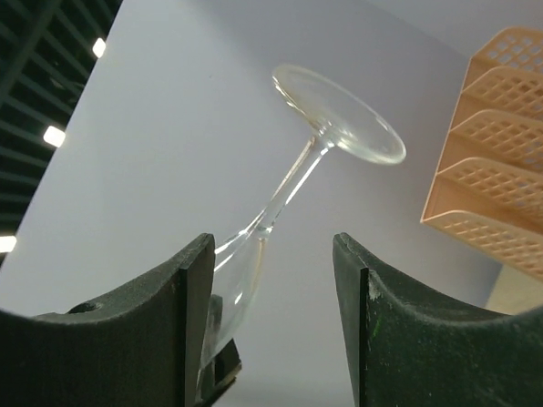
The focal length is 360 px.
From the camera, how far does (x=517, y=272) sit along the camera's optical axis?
2.154 ft

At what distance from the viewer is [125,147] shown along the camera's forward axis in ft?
2.288

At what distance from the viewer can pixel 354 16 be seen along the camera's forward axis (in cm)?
73.3

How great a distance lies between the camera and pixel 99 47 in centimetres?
239.7

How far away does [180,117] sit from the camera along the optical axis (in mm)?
705

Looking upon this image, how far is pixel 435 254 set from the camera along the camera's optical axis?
0.728 metres

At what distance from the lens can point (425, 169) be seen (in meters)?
0.733

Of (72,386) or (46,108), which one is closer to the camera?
(72,386)

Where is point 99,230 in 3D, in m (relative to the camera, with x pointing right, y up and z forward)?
(-0.331, -0.053, 0.690)

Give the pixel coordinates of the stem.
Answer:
(293,185)

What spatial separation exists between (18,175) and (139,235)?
2.281 m

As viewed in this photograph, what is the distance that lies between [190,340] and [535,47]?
0.678 meters

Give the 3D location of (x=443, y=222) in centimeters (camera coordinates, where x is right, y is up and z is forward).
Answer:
(23.5, -2.6, 48.5)

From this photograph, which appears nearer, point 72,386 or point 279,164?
point 72,386

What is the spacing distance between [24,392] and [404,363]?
0.198 ft

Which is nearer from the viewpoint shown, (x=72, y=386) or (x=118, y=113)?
(x=72, y=386)

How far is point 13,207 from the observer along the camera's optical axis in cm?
254.3

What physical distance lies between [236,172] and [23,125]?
2.162 m
